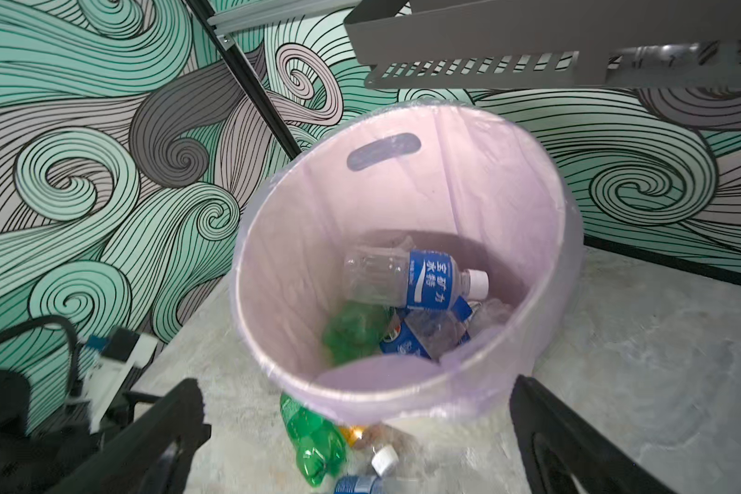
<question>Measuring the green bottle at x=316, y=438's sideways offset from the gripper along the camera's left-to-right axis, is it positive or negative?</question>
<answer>negative</answer>
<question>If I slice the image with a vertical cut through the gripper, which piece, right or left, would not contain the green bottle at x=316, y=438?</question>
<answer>right</answer>
